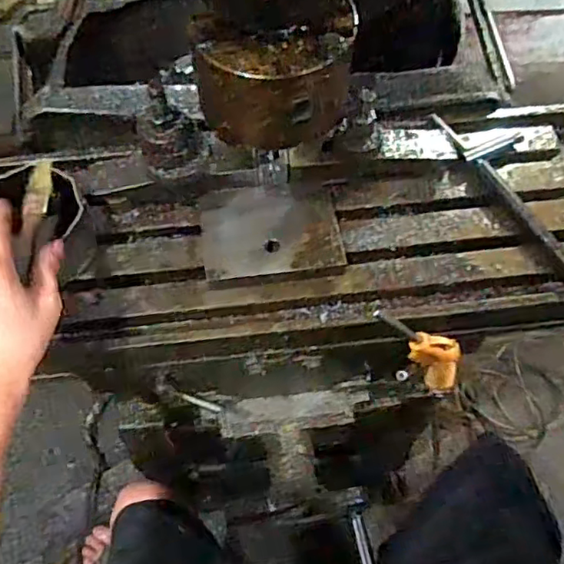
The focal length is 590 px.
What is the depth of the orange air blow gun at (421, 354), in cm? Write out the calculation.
Endpoints: (379, 310), (439, 395)
True size ≈ 9.4 cm
Apparent size = √((439 − 379)² + (395 − 310)²) = 104 px
Depth = focal length × true size / apparent size = 590 × 9.4 / 104 = 53.3 cm
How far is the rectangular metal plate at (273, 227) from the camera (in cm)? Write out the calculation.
Endpoints: (200, 240), (339, 226)
True size ≈ 13.1 cm
Apparent size = √((339 − 200)² + (240 − 226)²) = 140 px
Depth = focal length × true size / apparent size = 590 × 13.1 / 140 = 55.2 cm
